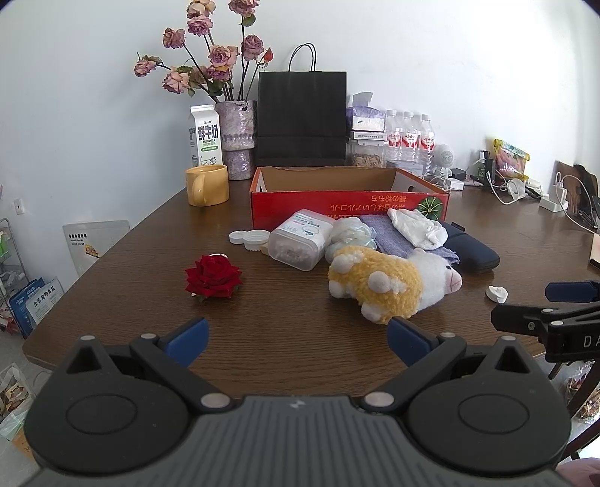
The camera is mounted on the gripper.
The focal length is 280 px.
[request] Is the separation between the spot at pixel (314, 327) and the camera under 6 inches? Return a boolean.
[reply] False
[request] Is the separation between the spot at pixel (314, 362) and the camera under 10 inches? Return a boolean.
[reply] True
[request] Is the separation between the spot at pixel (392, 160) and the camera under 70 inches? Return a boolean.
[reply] True
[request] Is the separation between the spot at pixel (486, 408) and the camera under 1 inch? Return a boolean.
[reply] False
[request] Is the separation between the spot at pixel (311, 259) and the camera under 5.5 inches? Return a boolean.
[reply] False
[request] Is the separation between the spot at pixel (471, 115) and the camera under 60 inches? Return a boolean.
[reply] True
